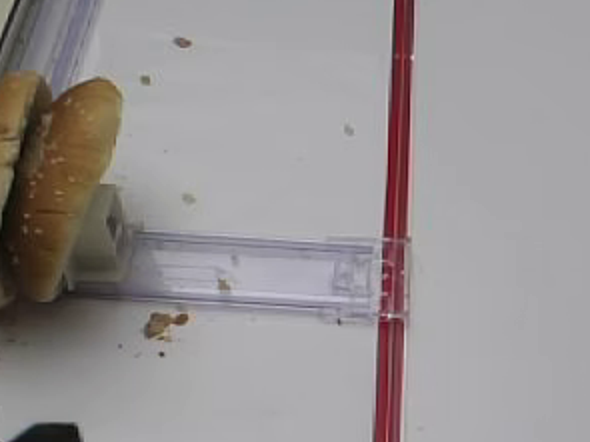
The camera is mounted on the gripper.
Tell me how long the sesame bun at (67, 153) is, end to end.
~3.2 in.
Depth of the sesame bun at (67, 153) from the viewer?
~13.4 in.
Check whether the width of the sesame bun at (67, 153) is under 0.5 in. True or false?
False.
